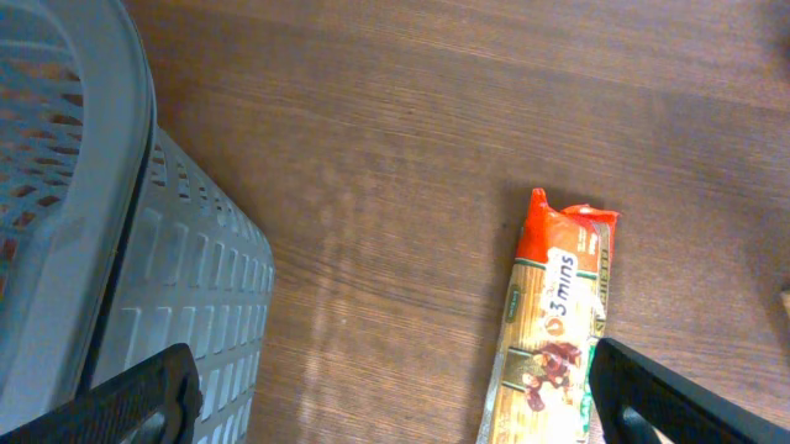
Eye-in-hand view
**I need the distance between the fingertips and the grey perforated plastic basket located at x=83, y=259. (in centimetres) Number only.**
9.4

